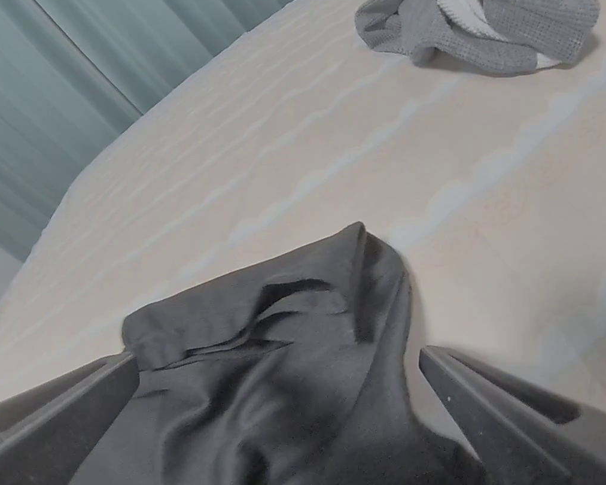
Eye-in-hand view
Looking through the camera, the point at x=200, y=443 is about 121 millimeters away.
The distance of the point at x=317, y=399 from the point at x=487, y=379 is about 64 millimeters.
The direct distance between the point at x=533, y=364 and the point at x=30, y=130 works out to 1877 millimeters.
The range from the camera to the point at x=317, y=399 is 115 millimeters.
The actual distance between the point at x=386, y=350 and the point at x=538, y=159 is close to 109 millimeters.
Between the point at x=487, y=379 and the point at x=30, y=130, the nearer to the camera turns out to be the point at x=487, y=379.
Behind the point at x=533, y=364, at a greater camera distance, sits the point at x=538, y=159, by 35 millimeters.
